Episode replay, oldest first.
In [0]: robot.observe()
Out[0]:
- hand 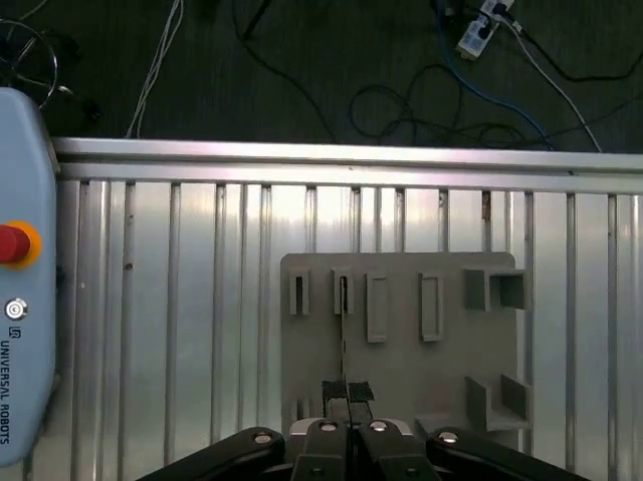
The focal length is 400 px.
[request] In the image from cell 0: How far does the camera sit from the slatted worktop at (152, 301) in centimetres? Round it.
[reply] 35 cm
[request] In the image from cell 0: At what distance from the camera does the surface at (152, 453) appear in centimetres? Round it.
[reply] 34 cm
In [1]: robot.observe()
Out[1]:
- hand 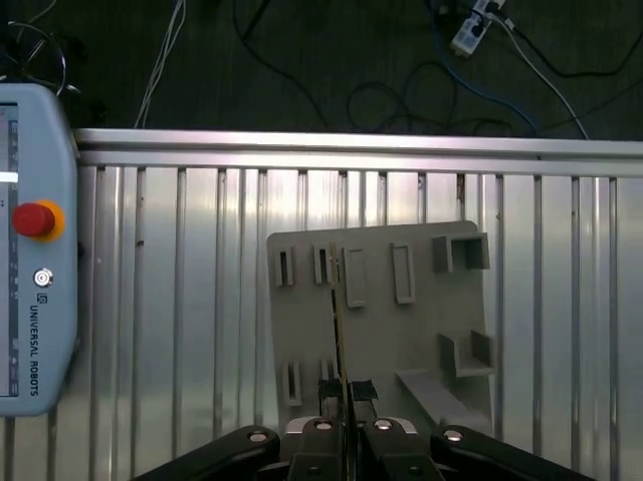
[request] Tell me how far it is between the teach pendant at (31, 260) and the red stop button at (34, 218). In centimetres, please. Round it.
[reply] 4 cm
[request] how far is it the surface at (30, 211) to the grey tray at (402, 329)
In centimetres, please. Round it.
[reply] 34 cm
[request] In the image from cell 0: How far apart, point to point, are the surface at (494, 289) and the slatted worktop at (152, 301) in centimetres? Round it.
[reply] 30 cm
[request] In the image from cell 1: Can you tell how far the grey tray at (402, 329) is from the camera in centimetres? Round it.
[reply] 39 cm
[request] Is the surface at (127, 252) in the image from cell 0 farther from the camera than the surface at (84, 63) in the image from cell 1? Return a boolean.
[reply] false
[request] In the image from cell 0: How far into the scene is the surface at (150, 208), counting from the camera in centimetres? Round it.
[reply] 35 cm
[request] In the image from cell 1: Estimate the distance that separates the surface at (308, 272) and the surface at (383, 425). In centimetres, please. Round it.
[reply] 27 cm
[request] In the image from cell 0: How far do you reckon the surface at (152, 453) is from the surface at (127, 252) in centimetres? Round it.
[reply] 18 cm
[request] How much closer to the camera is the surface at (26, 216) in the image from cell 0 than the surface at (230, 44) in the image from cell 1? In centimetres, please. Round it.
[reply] 95 cm
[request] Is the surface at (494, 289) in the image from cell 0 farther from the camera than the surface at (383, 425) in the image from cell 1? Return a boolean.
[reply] true
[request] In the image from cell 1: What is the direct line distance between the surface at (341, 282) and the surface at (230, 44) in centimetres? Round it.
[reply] 114 cm
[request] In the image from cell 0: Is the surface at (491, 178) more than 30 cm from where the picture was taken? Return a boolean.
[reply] true
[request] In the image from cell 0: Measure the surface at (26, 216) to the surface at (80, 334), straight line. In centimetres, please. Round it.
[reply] 11 cm
